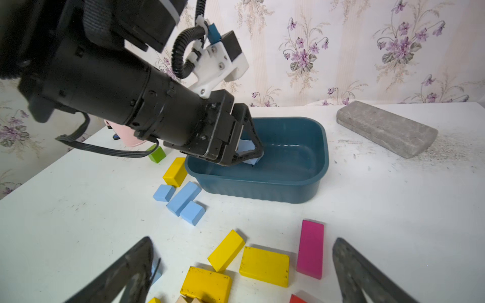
Q: What lateral and vertical jog brings the TCP onto the line toward the pink block located at (x=310, y=251)? In cm, please.
A: Right by 8.4 cm / down by 11.8 cm
Q: Is the pink block located at (x=310, y=251) still farther away than 18 cm along the line the tool tip is pointing? (Y/N)
A: N
